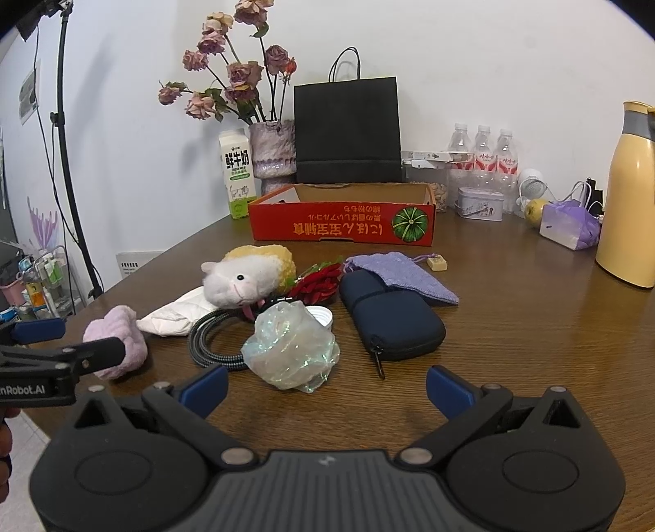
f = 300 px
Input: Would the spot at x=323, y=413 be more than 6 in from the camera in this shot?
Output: yes
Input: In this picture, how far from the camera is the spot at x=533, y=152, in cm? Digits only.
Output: 60.4
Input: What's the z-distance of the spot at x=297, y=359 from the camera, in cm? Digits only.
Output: 20.3
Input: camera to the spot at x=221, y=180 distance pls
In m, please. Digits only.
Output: 0.877
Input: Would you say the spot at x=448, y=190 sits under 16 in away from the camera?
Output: no
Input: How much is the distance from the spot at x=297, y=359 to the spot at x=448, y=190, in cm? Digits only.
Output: 63.7
